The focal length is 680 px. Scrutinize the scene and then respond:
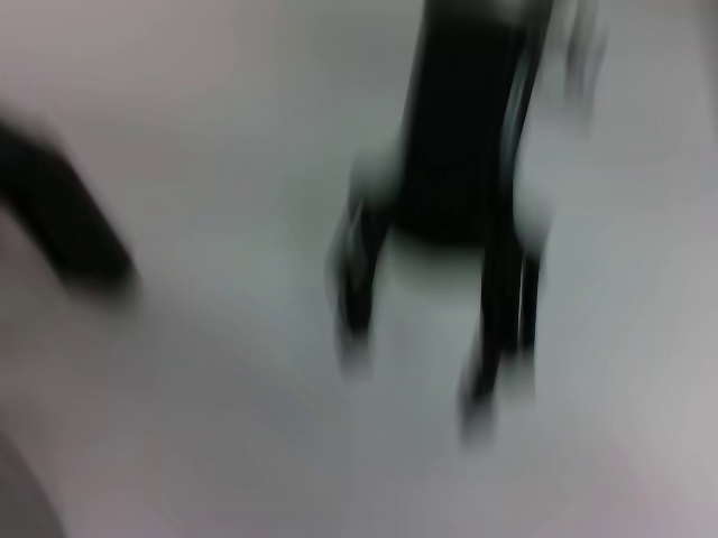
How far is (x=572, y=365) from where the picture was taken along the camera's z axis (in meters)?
0.374

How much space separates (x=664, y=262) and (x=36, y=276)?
37.0 cm

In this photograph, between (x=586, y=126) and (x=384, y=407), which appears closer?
(x=384, y=407)

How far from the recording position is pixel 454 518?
0.329 meters

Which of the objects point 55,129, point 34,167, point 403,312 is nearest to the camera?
point 34,167

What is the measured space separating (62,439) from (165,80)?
26.5 cm

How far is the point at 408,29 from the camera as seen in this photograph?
519 mm

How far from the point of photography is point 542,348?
1.239 ft

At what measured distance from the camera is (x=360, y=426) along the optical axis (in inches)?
13.84

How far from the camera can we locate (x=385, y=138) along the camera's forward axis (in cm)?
46.4

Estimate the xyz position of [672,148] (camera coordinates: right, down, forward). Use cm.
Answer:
(21.5, -8.4, 46.2)

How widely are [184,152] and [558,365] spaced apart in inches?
10.67

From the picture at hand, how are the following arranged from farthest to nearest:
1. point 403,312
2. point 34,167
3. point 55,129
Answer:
point 55,129 → point 403,312 → point 34,167

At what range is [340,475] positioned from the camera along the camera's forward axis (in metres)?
0.337

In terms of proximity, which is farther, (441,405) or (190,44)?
(190,44)

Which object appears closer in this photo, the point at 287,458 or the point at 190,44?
the point at 287,458

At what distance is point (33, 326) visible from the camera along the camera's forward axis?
14.98 inches

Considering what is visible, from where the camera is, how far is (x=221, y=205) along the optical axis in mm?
432

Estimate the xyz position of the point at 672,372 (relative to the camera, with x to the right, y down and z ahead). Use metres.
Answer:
(0.174, 0.054, 0.375)

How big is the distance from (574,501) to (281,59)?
35.4cm

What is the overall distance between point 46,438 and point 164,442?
2.30 inches

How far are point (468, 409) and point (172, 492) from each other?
15.3cm

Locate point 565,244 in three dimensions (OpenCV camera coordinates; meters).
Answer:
(0.130, -0.017, 0.416)
